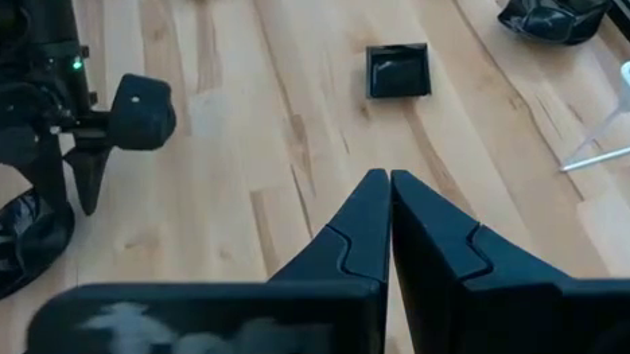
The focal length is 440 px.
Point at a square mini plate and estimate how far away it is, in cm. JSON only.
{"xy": [399, 62], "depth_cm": 44.7}
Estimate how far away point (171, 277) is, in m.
0.382
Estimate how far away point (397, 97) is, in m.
0.439
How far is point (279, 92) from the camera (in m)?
0.458
